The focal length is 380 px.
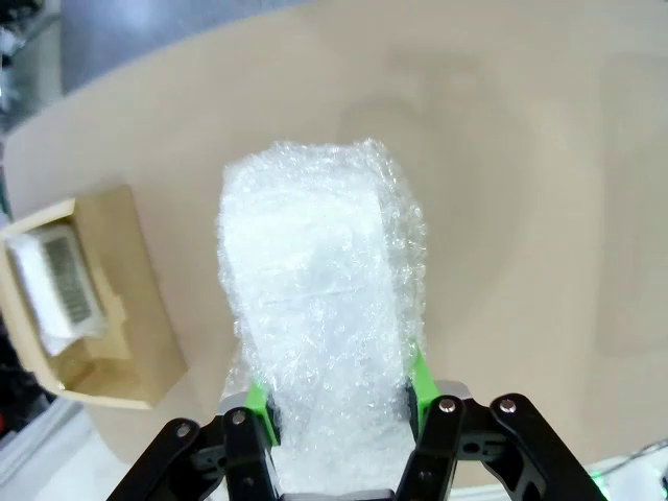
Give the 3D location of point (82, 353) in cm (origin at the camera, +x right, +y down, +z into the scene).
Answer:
(-37.8, 14.4, 46.3)

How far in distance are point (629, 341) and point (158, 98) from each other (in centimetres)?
59.7

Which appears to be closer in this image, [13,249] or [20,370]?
[13,249]

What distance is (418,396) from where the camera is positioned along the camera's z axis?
11.1 centimetres

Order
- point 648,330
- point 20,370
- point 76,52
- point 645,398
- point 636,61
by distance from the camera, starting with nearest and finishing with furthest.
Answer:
1. point 636,61
2. point 648,330
3. point 645,398
4. point 76,52
5. point 20,370

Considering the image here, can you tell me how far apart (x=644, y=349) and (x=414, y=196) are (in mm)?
343

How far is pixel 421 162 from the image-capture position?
32.9cm

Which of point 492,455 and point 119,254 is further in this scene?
point 119,254

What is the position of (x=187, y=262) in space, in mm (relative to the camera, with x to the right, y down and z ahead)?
(-167, 6, 402)

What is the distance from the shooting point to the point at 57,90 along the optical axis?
1.298 metres

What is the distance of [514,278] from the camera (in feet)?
1.137

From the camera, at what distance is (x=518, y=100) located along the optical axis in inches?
11.62

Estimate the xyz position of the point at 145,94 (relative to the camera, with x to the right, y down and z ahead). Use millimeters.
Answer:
(-208, -176, 350)

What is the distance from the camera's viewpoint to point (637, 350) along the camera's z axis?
34.2 centimetres

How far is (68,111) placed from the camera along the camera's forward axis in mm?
371

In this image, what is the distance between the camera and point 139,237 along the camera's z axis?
1.294ft

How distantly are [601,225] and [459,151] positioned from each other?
0.167 m

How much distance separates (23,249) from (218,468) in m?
0.430

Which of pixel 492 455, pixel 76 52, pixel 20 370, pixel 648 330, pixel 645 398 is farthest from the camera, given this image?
pixel 20 370

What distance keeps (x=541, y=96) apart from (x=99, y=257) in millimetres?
449

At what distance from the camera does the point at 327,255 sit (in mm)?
101

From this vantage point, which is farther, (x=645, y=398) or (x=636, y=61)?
(x=645, y=398)

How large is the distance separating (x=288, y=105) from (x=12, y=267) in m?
0.405
